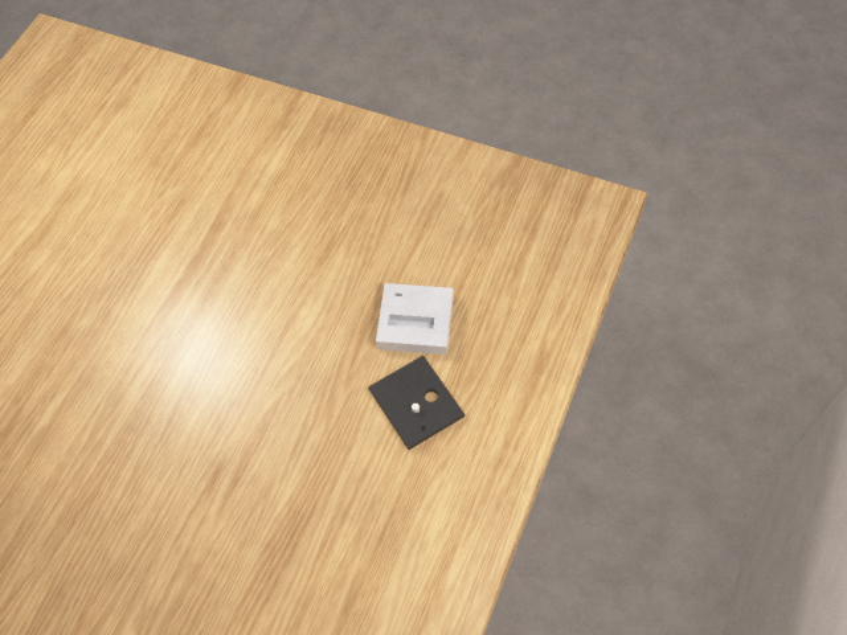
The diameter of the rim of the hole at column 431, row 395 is 1.6 cm.
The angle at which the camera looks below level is 61°.
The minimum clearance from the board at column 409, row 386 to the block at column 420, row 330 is 0.6 cm.
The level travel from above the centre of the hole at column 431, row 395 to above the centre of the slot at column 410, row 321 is 9.1 cm.
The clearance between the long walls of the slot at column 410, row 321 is 1.5 cm.
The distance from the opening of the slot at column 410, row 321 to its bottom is 1.2 cm.
